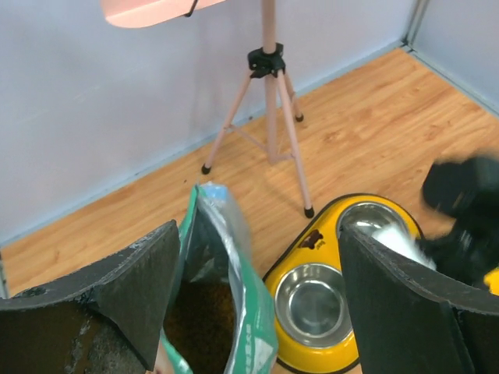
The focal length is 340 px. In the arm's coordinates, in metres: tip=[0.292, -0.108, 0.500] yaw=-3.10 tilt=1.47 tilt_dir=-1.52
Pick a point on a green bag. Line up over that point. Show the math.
Green bag: at (231, 272)
Where the gripper would land: (284, 361)
Gap right in the image ~ -0.032 m
Gap up in the image ~ 0.026 m
Image right, in the arm's axes = (cos(yaw), sin(yaw)) = (cos(-3.10), sin(-3.10)) = (-0.999, -0.042)
Image up, in the arm's axes = (-sin(yaw), cos(yaw)) = (0.042, -0.999)
Move = gap right * image right + gap up * image up = -0.032 * (-0.999, -0.042) + 0.026 * (0.042, -0.999) = (0.033, -0.025) m
Goal = tip + move = (0.292, -0.108) + (0.033, -0.025) = (0.325, -0.133) m
Length of the move = sqrt(0.033**2 + (-0.025)**2) = 0.041 m
Lined up before moving (within 0.02 m)? 0.041 >= 0.02, so no
